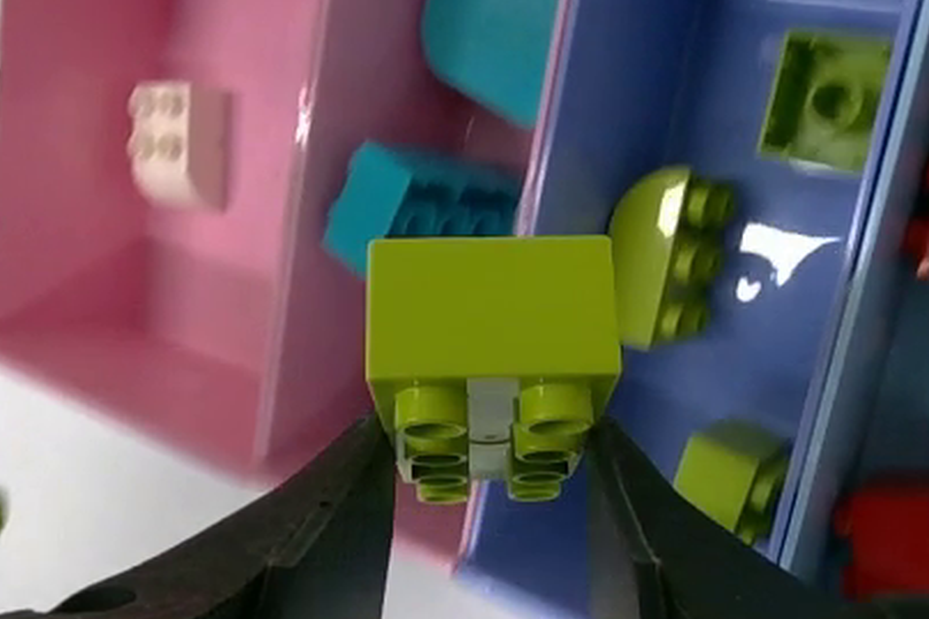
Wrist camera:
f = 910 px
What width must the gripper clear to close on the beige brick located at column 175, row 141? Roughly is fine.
approx. 4 cm
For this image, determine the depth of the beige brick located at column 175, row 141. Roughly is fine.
approx. 34 cm
